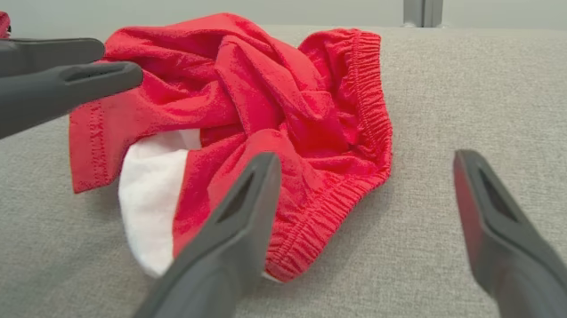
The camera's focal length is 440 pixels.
- lens-to-spot at pixel [565, 170] distance: 24.4 centimetres
- measured depth of the spot at pixel [10, 53]: 20.5 centimetres
- the spot at pixel [466, 294]-the spot at pixel [101, 311] closer to camera: the spot at pixel [466, 294]
- the spot at pixel [466, 294] to the spot at pixel [400, 289] dist: 3.1 centimetres
- the spot at pixel [400, 289] distance to camera: 20.9 centimetres
- range delta the spot at pixel [199, 114] minus the spot at pixel [447, 264]: 3.9 centimetres
